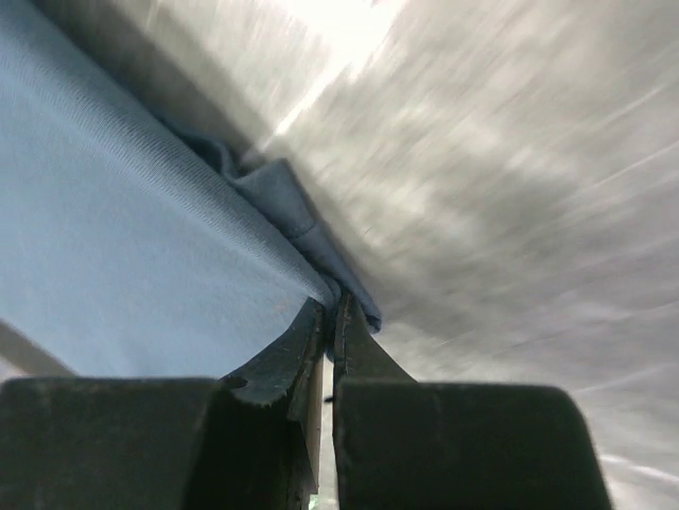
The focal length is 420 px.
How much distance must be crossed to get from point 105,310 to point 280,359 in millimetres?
156

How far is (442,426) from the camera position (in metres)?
0.03

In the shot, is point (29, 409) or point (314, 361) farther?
point (314, 361)

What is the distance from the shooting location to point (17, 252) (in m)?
0.20

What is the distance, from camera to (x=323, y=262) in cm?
14.2

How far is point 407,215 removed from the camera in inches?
4.77

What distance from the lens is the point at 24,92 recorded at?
12.8cm

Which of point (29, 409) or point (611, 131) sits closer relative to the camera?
point (29, 409)

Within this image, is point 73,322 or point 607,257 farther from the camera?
point 73,322

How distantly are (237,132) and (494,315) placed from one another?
0.10 meters

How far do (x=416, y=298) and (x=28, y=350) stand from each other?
411 millimetres

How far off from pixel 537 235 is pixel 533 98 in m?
0.04

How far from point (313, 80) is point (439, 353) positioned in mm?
102

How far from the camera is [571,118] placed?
8.9 cm

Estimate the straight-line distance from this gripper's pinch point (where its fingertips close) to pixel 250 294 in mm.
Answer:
32

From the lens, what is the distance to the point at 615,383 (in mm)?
128

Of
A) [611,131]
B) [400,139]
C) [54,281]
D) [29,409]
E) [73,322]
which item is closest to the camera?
[29,409]

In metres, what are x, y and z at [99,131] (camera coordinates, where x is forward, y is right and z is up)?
(0.124, -0.075, 0.036)

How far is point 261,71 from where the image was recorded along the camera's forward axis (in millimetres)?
112

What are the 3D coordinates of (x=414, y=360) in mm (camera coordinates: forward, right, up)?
(161, 26, -42)

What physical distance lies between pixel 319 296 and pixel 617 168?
9.0 centimetres

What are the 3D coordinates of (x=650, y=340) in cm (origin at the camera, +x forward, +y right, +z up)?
(11.4, 8.4, -2.4)

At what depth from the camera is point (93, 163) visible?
0.473 feet

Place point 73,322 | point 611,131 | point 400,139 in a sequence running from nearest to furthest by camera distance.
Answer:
point 611,131 → point 400,139 → point 73,322

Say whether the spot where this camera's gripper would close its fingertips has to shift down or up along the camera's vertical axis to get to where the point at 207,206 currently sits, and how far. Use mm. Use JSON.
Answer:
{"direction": "up", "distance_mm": 33}

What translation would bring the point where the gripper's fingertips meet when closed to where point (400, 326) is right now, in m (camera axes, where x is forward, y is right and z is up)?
(0.003, 0.024, -0.009)

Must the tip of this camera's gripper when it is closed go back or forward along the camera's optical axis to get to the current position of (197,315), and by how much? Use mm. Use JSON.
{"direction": "forward", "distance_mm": 28}
